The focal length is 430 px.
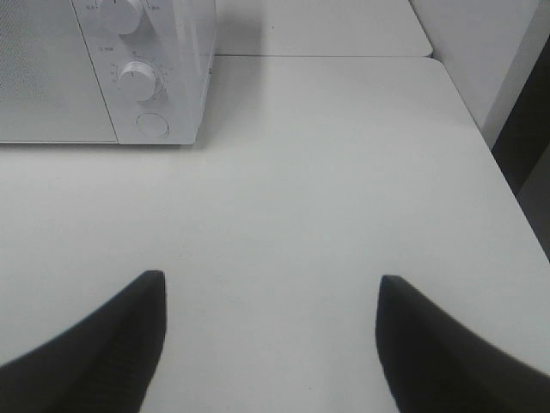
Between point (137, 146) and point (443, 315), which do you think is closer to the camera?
point (443, 315)

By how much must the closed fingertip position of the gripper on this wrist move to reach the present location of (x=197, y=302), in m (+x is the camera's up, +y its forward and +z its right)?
(-0.070, 0.273, -0.071)

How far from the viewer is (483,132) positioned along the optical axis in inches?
22.84

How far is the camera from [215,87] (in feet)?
2.077

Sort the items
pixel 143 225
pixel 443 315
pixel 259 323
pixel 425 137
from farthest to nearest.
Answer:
pixel 425 137 > pixel 143 225 > pixel 259 323 > pixel 443 315

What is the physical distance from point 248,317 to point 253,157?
0.212m

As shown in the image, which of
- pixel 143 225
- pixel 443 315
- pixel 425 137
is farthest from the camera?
pixel 425 137

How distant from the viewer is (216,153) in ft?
1.749

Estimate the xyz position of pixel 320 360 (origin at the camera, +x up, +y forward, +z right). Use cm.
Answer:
(-14.0, 35.8, 3.8)

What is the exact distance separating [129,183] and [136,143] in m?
0.053

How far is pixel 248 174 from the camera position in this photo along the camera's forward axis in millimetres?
509

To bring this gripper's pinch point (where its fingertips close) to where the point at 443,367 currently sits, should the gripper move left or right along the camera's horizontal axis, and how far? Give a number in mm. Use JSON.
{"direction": "right", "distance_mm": 32}

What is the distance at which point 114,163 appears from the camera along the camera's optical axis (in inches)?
20.41

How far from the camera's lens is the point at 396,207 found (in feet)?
1.553

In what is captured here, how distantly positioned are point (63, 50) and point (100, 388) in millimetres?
436

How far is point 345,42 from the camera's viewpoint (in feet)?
2.372

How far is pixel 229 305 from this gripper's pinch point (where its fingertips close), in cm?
28.4

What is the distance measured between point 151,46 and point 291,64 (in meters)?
0.296

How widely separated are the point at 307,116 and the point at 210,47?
0.187 meters

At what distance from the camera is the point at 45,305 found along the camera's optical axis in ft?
1.284

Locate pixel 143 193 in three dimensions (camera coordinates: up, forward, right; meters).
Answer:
(-0.002, 0.486, -0.149)

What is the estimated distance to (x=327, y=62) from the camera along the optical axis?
68.0 cm

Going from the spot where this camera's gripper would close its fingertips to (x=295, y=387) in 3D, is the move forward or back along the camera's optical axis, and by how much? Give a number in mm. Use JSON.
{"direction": "forward", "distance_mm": 223}

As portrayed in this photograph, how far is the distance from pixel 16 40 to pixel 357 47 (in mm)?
491

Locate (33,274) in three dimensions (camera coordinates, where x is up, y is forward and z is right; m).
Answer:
(-0.079, 0.414, -0.230)

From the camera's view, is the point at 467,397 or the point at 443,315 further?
the point at 443,315
